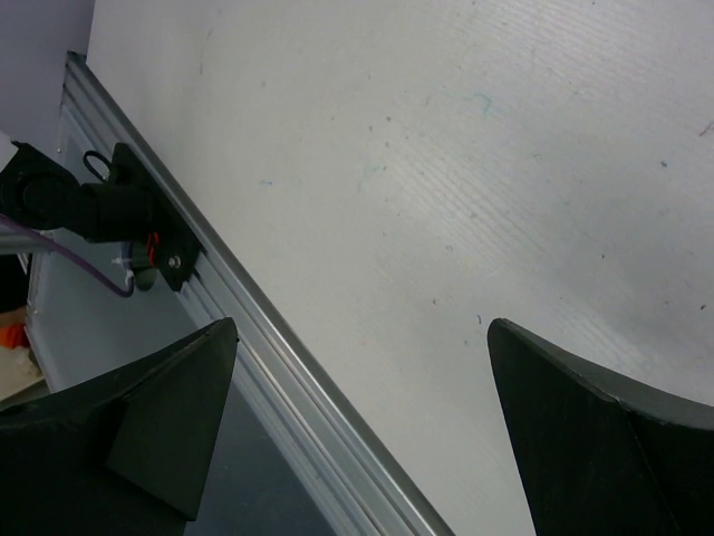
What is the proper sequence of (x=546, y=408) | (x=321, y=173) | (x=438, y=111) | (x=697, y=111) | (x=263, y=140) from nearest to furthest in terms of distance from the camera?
(x=546, y=408)
(x=697, y=111)
(x=438, y=111)
(x=321, y=173)
(x=263, y=140)

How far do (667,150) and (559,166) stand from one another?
1.83 inches

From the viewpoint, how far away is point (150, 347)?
0.542 meters

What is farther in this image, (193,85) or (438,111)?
(193,85)

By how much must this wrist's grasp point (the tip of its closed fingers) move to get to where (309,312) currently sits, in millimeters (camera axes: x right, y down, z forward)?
(-44, 12, 205)

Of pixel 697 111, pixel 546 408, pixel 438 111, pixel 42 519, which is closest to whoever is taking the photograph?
pixel 42 519

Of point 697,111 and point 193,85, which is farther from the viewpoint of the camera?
point 193,85

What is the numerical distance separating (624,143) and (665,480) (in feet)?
0.610

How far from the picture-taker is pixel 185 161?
0.447 metres

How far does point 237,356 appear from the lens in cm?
42.2

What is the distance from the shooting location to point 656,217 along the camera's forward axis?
0.654ft

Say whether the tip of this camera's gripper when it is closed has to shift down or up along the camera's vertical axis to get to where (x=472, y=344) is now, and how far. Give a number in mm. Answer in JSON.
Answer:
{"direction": "down", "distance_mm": 24}

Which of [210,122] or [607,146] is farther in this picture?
[210,122]

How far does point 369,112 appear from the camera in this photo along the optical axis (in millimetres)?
295

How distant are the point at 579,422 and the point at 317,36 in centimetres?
31.6

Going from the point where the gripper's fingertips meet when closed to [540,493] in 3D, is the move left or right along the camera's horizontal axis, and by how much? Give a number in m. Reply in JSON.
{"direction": "right", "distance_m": 0.044}

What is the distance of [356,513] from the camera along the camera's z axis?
0.343m

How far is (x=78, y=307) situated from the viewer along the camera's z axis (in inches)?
27.08

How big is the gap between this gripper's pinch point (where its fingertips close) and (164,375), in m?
0.069

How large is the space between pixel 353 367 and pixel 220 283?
6.86 inches

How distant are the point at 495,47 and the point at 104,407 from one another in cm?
24.7

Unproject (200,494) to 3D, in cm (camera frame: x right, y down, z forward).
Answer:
(-4.5, 5.9, 11.7)

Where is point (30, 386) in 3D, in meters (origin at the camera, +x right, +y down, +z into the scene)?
(-1.669, 0.556, 2.157)

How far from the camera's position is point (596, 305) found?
220mm

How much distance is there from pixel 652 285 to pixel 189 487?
208 mm

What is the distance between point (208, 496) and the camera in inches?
19.22

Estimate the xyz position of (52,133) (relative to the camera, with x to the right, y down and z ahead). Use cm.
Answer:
(-46.9, -21.2, 64.9)
